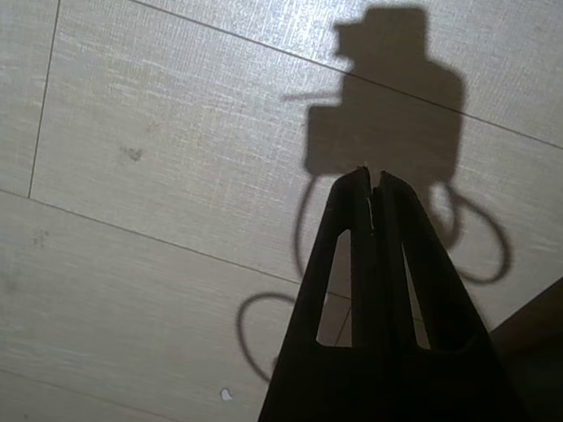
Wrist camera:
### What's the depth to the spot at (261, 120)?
45.9 cm.

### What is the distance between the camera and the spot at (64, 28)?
45.2 cm.

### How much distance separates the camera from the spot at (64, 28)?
45.2 cm.

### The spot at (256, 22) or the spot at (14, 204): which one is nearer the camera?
The spot at (256, 22).

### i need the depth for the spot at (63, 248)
52.2 cm.

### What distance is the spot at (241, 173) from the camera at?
47.7 cm.

